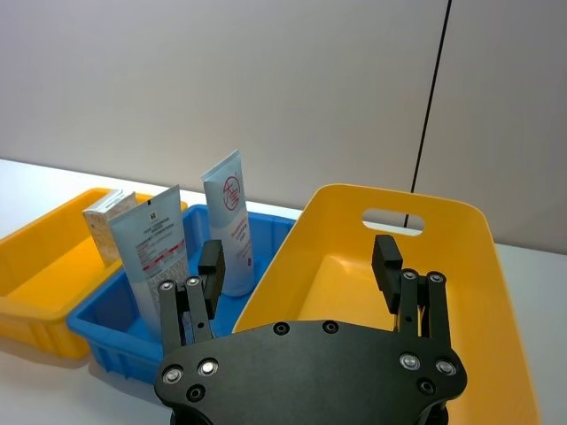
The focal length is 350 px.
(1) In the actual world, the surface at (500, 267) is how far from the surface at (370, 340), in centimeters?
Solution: about 22.9 cm
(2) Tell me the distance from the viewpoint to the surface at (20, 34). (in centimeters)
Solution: about 61.9 cm
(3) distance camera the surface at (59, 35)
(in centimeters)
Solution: about 59.2 cm
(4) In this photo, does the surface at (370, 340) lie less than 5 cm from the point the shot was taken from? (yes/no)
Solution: no
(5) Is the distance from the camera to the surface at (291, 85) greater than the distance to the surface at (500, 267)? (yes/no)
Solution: yes
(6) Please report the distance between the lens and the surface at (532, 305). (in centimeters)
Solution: about 43.4 cm
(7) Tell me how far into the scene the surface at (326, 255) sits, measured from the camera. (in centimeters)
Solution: about 50.2 cm
